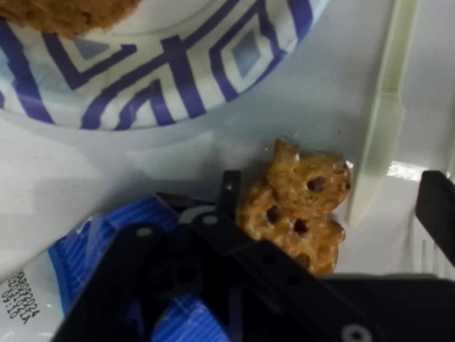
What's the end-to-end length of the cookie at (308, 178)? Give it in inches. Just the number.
1.5
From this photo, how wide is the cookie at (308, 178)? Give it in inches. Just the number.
1.0
